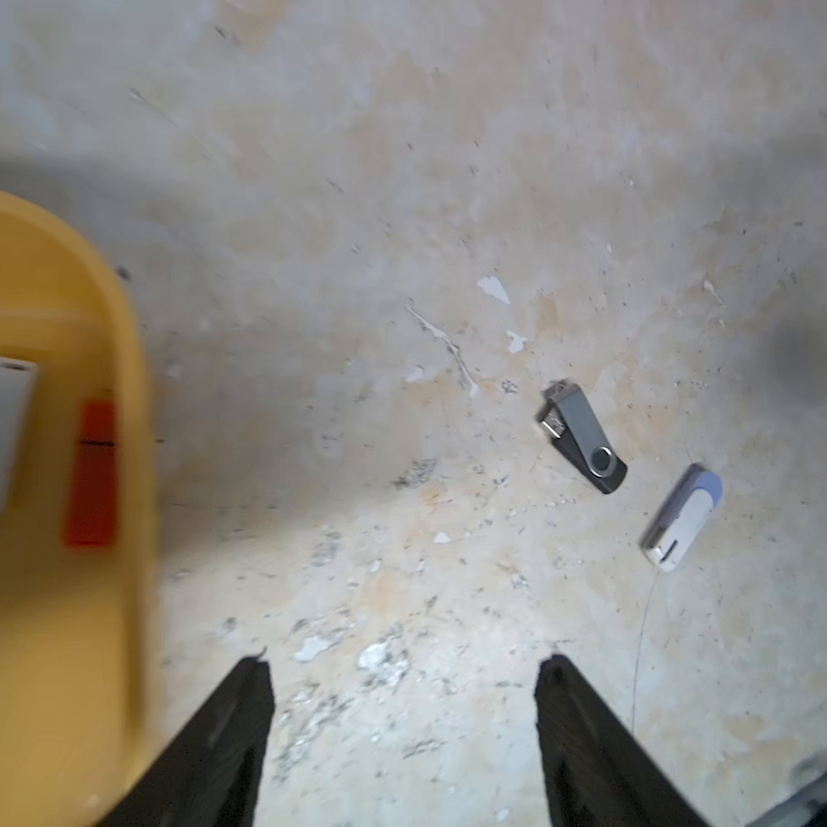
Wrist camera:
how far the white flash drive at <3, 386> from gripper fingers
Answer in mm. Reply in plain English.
Right now, the white flash drive at <3, 386> is 197 mm from the gripper tips.
